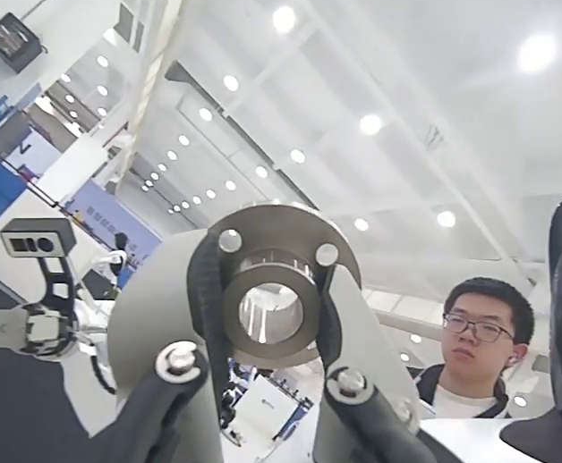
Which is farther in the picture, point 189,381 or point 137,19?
point 137,19

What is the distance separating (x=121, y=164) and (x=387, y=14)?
5543mm

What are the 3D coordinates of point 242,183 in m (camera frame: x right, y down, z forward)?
(-0.769, -0.934, 8.575)

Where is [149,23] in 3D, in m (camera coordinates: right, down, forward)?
(-1.838, -2.907, 6.151)

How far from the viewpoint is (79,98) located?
7.770m

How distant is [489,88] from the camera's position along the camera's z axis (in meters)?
4.576

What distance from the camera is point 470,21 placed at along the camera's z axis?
422.2cm

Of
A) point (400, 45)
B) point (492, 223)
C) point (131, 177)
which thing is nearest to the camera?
point (400, 45)

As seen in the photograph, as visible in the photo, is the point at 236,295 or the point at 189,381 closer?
the point at 189,381

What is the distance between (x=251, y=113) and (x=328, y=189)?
1752mm

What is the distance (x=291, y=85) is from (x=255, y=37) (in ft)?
2.528

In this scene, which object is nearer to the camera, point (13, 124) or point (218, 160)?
point (13, 124)

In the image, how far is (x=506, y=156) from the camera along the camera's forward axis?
500.7 cm

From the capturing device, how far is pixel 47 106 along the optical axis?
24.637 ft

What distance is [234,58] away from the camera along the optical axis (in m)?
6.443

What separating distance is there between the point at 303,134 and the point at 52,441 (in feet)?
19.768

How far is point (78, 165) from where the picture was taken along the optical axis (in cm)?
719.1

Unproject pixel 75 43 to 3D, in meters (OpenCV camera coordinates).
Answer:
(-2.675, -2.454, 5.633)

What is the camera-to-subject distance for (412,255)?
23.868ft

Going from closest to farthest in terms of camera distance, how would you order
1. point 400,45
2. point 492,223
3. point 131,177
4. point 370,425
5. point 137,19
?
1. point 370,425
2. point 400,45
3. point 492,223
4. point 137,19
5. point 131,177

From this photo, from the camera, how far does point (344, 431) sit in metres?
0.082

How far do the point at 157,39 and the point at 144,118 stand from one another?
216.8cm

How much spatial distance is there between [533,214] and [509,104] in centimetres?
151.4
